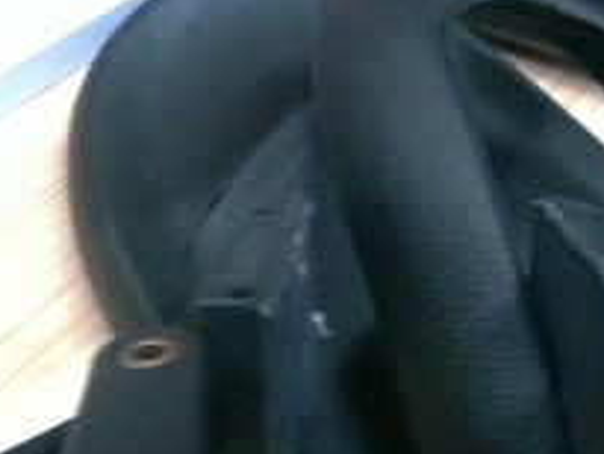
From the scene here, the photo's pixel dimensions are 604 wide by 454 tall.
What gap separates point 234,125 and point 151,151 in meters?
0.023

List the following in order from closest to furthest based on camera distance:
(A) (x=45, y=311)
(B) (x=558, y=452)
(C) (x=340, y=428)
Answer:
(B) (x=558, y=452), (C) (x=340, y=428), (A) (x=45, y=311)

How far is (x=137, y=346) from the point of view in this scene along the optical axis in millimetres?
72

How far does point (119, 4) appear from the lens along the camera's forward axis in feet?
0.614

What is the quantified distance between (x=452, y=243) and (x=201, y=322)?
0.106 ft

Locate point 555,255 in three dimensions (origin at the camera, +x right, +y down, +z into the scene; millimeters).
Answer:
(35, 4, 86)

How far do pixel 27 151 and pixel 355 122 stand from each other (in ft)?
0.374

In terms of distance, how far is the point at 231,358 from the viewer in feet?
0.243

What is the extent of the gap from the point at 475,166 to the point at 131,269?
7.2 cm

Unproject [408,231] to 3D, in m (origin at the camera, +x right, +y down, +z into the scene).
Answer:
(0.014, 0.001, 0.082)

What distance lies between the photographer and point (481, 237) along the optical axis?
0.080 m

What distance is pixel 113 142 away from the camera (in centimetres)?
14.8

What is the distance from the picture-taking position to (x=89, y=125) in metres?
0.155

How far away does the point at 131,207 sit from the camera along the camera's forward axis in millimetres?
138

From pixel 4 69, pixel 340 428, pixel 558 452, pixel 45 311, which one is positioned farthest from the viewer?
pixel 4 69

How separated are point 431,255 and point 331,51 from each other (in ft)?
0.122

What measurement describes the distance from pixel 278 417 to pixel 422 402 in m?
0.018

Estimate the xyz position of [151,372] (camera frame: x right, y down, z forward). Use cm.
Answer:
(-1.5, 1.5, 6.8)

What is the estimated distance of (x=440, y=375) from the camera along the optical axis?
0.254 feet

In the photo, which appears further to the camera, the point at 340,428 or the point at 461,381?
the point at 340,428

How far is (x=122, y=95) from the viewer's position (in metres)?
0.157

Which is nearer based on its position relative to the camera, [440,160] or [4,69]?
[440,160]

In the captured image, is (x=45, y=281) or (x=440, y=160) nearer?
(x=440, y=160)
